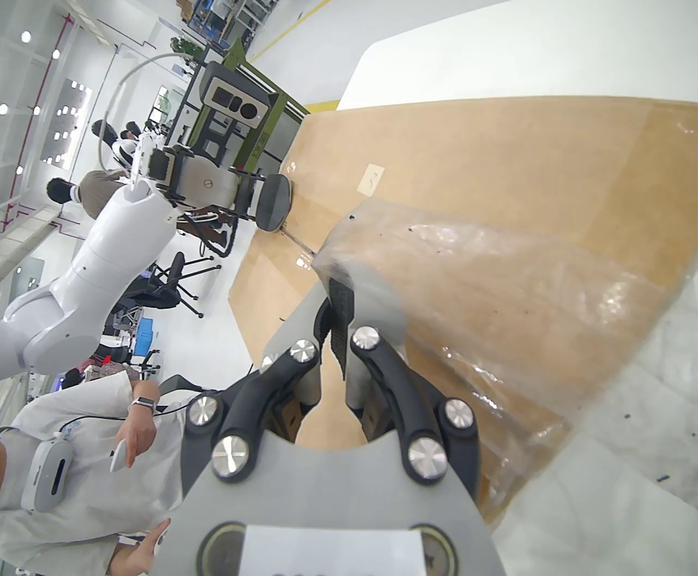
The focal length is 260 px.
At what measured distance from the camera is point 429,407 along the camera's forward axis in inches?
2.65

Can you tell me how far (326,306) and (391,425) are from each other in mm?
50

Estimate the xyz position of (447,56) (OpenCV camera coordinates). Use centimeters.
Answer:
(16.6, -33.5, 37.5)

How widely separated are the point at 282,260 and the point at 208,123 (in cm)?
18.4

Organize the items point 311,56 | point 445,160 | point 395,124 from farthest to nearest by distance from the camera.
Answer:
point 311,56 > point 395,124 > point 445,160

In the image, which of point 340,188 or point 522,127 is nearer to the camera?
point 522,127

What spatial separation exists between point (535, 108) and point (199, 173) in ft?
0.87

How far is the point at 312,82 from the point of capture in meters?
2.16

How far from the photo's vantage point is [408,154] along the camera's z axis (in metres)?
0.16

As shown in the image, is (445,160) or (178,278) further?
(178,278)

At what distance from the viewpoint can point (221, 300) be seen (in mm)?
2416

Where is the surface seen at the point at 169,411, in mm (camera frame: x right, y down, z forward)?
(-541, 433, 804)

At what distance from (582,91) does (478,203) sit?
245 mm

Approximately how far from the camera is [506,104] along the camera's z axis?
4.57 inches

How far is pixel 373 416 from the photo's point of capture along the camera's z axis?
8.3 cm

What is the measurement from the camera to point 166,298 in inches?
105.23

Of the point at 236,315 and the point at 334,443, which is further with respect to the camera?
the point at 236,315

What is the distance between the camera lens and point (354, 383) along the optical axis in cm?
8.7

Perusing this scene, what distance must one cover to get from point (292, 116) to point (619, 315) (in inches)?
72.58

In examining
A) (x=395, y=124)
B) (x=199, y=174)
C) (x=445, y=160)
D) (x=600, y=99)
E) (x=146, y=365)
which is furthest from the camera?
(x=146, y=365)

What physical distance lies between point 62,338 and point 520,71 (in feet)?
2.25

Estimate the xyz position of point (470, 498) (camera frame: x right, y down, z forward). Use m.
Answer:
(0.028, 0.047, 0.051)

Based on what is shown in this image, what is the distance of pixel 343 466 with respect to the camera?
2.27 inches
